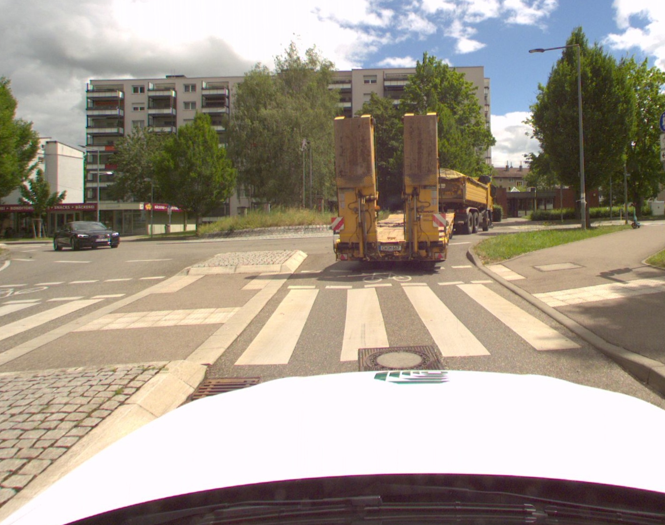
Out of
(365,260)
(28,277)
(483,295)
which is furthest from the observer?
(28,277)

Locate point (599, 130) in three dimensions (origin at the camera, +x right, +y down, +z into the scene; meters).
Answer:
(13.01, -6.22, 19.67)

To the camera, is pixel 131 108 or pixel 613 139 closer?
pixel 613 139

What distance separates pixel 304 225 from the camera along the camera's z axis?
23098mm

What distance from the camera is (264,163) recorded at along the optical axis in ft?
166

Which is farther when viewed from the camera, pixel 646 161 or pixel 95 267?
pixel 646 161

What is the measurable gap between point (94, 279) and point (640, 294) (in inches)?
440

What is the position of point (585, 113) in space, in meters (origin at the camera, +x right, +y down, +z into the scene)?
(11.68, -6.65, 18.59)

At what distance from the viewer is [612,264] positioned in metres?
8.36

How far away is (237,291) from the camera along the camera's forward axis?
865 cm

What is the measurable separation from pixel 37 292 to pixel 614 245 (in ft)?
44.7

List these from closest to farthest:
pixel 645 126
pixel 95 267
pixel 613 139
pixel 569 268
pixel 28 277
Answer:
pixel 569 268, pixel 28 277, pixel 95 267, pixel 613 139, pixel 645 126

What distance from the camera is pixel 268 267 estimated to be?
1081 cm

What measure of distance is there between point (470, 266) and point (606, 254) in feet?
10.4

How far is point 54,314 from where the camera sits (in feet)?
24.7

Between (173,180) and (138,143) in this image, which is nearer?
(173,180)

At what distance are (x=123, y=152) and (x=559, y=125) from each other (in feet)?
196

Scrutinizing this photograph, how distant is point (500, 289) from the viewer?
763 cm

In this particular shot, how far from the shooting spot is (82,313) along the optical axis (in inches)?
296

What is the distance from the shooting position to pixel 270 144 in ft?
151

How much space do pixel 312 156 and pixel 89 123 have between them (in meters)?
48.8

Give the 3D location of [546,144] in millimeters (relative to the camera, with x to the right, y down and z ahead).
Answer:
(10854, -5785, 20908)

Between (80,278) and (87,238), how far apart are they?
12533mm
